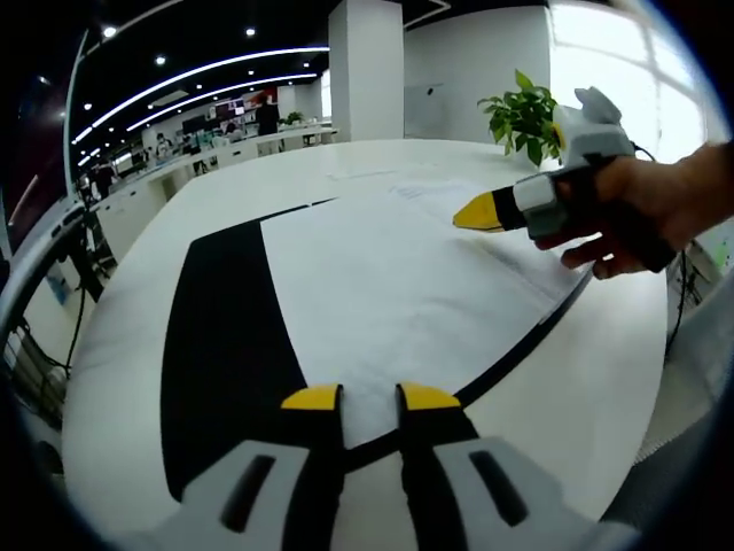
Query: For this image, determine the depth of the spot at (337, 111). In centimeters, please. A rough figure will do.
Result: 245 cm.
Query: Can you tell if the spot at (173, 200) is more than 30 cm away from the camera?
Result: Yep.
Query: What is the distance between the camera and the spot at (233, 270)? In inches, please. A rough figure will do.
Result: 8 in.
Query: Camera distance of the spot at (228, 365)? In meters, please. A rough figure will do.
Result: 0.13 m.
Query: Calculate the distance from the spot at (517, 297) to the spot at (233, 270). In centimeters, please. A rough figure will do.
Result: 26 cm.
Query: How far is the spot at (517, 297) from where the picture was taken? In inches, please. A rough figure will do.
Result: 6 in.
